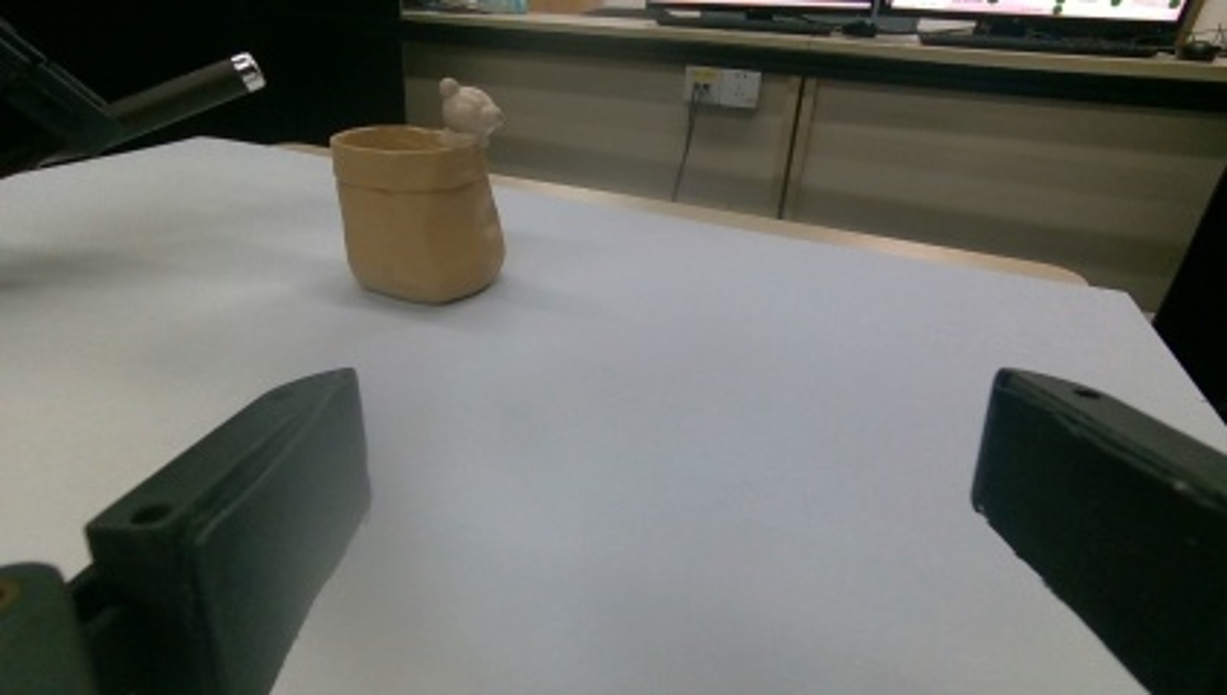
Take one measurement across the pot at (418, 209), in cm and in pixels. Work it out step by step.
True span ≈ 7.4 cm
Edges: (338, 195), (489, 189)
Span in pixels = √((489 − 338)² + (195 − 189)²) = 151 px
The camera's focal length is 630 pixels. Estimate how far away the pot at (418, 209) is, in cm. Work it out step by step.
Distance = focal length × true span ÷ span in pixels = 630 × 7.4 ÷ 151 = 30.9 cm
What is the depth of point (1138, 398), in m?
0.273
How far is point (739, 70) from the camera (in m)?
1.368
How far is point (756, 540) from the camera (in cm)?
19.6
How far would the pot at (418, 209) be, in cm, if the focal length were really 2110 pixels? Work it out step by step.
Distance = focal length × true span ÷ span in pixels = 2110 × 7.4 ÷ 151 = 103.4 cm
